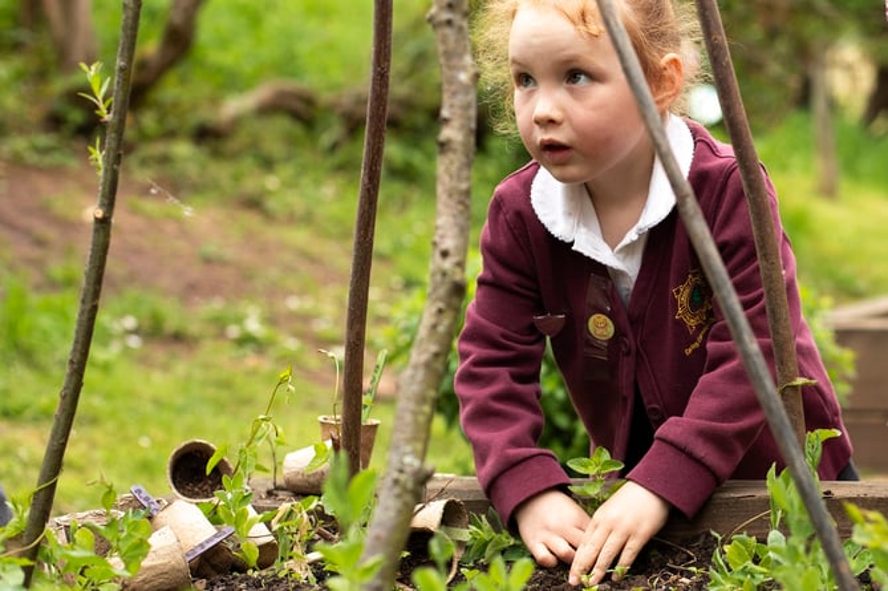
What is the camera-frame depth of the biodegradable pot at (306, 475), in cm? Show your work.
Opposite edges: (314, 444), (314, 494)
Real size across the line of sight: about 4.3 cm
Apparent size = 494 - 444 = 50 px
Focal length: about 2170 px
Distance from the camera = focal length * real size / apparent size = 2170 * 4.3 / 50 = 186.6 cm
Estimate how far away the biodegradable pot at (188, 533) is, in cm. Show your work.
Opposite edges: (168, 503), (227, 571)
Real size across the line of sight: about 7.0 cm
Apparent size = sqrt((227 - 168)^2 + (571 - 503)^2) = 90 px
Distance from the camera = focal length * real size / apparent size = 2170 * 7.0 / 90 = 168.8 cm
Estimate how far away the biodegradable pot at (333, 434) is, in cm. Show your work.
Opposite edges: (317, 421), (380, 421)
Real size across the line of sight: about 5.2 cm
Apparent size = 380 - 317 = 63 px
Distance from the camera = focal length * real size / apparent size = 2170 * 5.2 / 63 = 179.1 cm
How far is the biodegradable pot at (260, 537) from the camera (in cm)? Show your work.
Opposite edges: (249, 505), (270, 566)
Real size across the line of sight: about 5.0 cm
Apparent size = sqrt((270 - 249)^2 + (566 - 505)^2) = 65 px
Distance from the camera = focal length * real size / apparent size = 2170 * 5.0 / 65 = 166.9 cm
